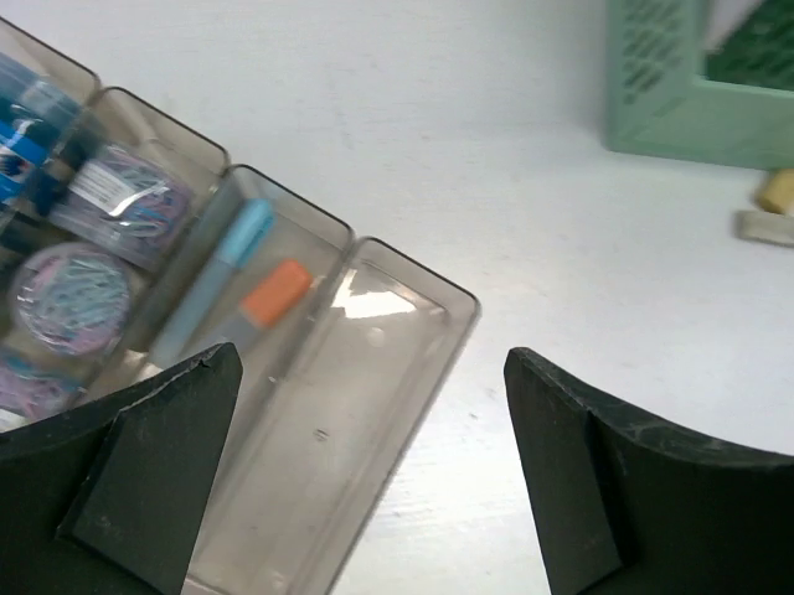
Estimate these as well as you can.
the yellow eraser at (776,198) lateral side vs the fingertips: right
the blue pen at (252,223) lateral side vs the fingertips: left
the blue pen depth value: 29.7 centimeters
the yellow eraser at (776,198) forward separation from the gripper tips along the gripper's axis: 20.5 centimeters
